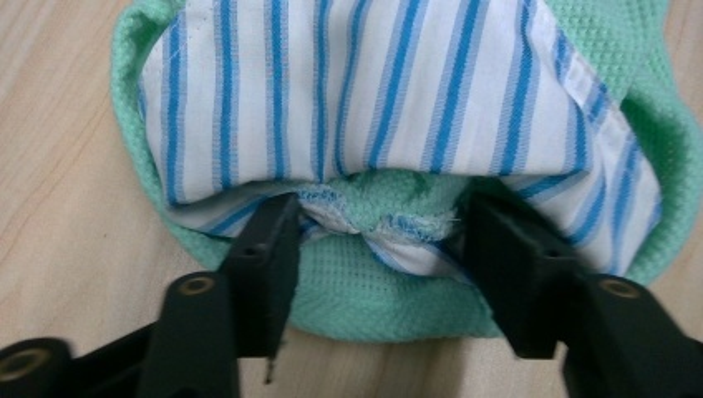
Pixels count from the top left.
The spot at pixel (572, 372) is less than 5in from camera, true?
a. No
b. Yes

b

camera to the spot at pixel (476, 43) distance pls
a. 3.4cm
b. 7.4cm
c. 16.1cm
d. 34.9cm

b

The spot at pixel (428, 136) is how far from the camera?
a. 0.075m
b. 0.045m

a

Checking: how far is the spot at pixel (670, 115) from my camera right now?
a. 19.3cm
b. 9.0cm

b

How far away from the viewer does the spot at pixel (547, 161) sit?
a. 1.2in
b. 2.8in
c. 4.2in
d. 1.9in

b

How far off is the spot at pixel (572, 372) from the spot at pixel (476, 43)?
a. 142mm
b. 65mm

b

